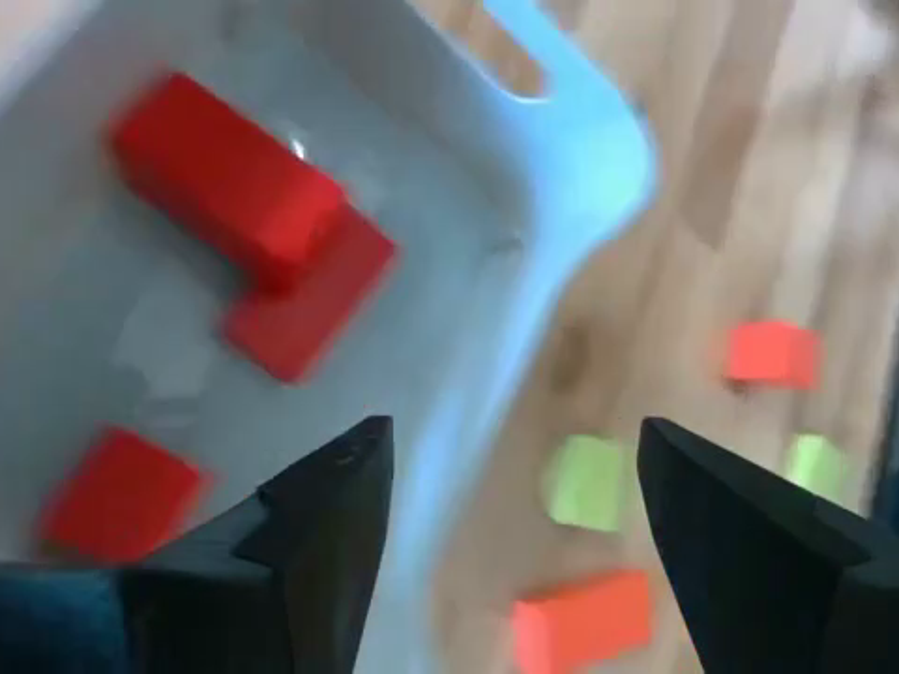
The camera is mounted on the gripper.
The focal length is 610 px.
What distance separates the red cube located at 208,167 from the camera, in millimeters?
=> roughly 167mm
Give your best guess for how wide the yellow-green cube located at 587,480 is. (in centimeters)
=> roughly 3.5cm
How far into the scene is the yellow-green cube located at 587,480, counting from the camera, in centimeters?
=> roughly 24.8cm
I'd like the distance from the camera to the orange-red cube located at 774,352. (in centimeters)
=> roughly 30.3cm
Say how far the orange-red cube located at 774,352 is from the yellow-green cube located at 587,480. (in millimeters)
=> roughly 128mm
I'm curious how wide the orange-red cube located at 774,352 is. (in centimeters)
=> roughly 4.4cm
